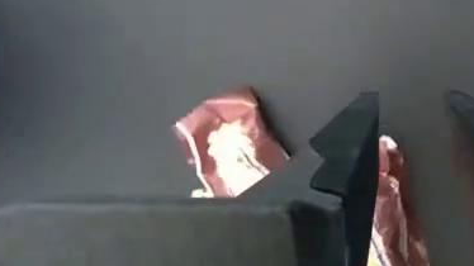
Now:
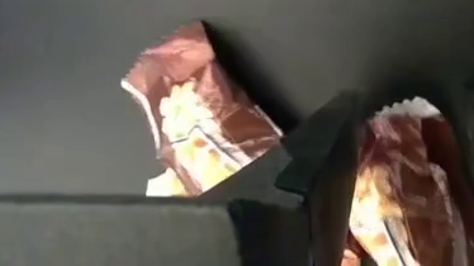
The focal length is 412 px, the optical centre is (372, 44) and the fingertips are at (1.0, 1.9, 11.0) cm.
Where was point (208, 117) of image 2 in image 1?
[248, 143]
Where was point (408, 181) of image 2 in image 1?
[386, 201]
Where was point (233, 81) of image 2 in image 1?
[265, 124]
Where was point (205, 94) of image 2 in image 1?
[248, 129]
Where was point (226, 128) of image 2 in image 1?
[259, 151]
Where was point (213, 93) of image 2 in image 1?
[253, 128]
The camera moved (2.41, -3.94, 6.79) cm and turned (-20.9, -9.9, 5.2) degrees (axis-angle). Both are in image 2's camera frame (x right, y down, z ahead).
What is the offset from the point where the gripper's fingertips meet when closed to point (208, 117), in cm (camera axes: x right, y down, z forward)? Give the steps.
Match in image 1: (248, 143)
Lens distortion: small
With the camera's turn undone = (248, 143) rotated by (20.9, 9.9, -5.2) degrees = (327, -3)
Shift in y = -3 − 117 = -120 px
Pixels from centre = -3 − 44 = -47 px
Depth = (focal length × move down − pixels from centre × move ahead) ÷ shift = (412 × (-3.94) − (-47) × 6.79) ÷ (-120) = (-1623.28 − (-319.13)) ÷ (-120) = -1304.15 ÷ (-120) = 10.9 cm
Right of the camera = (x − centre x) × depth ÷ focal length = (208 − 372) × 10.9 ÷ 412 = -4.3 cm
Down from the camera = (y − centre y) × depth ÷ focal length = (117 − 44) × 10.9 ÷ 412 = 1.9 cm
From the fingertips = (right, down, depth) − fingertips = (-4.3, 1.9, 10.9) − (1.0, 1.9, 11.0) = (-5.3, 0.0, -0.1) cm
Between the fingers? no
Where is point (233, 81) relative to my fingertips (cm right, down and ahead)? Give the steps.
Match in image 1: (265, 124)
Lens distortion: small
With the camera's turn undone = (265, 124) rotated by (20.9, 9.9, -5.2) degrees = (340, -22)
Shift in x = 340 − 233 = 107 px
Pixels from centre = 340 − 372 = -32 px
Depth = (focal length × move right − pixels from centre × move ahead) ÷ shift = (412 × 2.41 − (-32) × 6.79) ÷ 107 = (992.92 − (-217.28)) ÷ 107 = 1210.2 ÷ 107 = 11.3 cm
Right of the camera = (x − centre x) × depth ÷ focal length = (233 − 372) × 11.3 ÷ 412 = -3.8 cm
Down from the camera = (y − centre y) × depth ÷ focal length = (81 − 44) × 11.3 ÷ 412 = 1.0 cm
From the fingertips = (right, down, depth) − fingertips = (-3.8, 1.0, 11.3) − (1.0, 1.9, 11.0) = (-4.8, -0.9, 0.3) cm
Between the fingers? maybe
